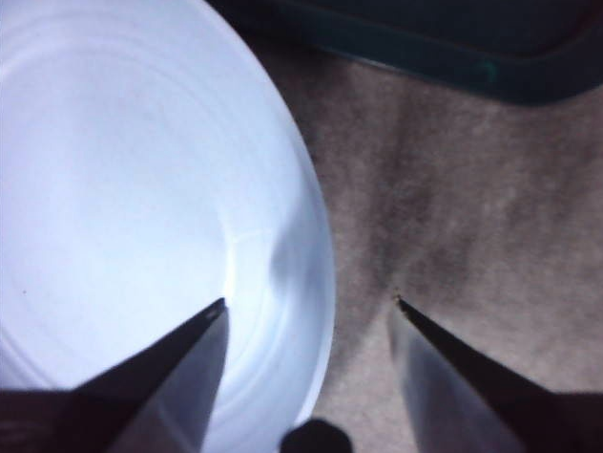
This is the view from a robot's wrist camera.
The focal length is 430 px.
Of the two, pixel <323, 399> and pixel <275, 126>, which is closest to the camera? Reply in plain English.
Pixel <275, 126>, by the look of it.

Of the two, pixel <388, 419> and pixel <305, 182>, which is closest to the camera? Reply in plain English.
Pixel <305, 182>, by the look of it.

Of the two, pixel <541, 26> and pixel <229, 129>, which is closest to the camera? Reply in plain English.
Pixel <541, 26>, by the look of it.

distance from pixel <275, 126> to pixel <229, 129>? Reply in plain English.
1.7 cm

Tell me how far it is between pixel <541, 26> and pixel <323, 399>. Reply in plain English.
13.3 cm

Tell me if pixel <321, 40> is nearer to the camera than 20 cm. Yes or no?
Yes

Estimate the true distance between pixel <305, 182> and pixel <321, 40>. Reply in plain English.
About 4.2 cm.

